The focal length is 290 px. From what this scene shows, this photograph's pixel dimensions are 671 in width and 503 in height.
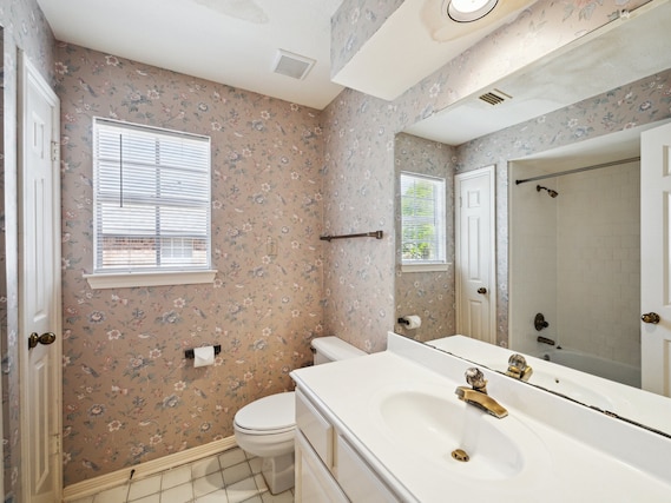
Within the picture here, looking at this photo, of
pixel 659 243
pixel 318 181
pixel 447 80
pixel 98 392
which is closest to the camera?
pixel 659 243

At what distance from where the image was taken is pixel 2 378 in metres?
1.03

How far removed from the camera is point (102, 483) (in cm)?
160

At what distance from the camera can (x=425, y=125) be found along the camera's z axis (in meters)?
1.30

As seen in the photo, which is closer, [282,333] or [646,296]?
[646,296]

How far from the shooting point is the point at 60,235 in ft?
4.94

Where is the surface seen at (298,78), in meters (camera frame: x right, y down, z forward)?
(-0.23, -1.09, 1.82)

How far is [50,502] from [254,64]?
2479 millimetres

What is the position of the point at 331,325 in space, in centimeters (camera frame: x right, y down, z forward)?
(-3, 55, 214)

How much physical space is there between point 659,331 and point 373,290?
1.15 metres

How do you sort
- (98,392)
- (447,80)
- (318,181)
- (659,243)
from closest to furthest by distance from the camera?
(659,243), (447,80), (98,392), (318,181)

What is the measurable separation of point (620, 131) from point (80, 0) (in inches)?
81.4

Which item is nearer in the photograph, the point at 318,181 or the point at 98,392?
the point at 98,392

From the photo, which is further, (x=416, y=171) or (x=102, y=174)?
(x=102, y=174)

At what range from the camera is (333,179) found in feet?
6.88

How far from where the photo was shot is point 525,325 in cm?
95

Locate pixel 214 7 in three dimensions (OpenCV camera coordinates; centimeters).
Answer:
(-54, -108, 129)

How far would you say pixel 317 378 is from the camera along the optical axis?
44.6 inches

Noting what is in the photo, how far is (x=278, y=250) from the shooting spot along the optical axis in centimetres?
208

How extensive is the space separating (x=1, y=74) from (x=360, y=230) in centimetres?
160

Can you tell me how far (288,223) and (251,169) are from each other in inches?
17.5

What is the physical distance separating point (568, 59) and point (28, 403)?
2.28 meters

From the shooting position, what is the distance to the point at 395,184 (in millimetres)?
1477
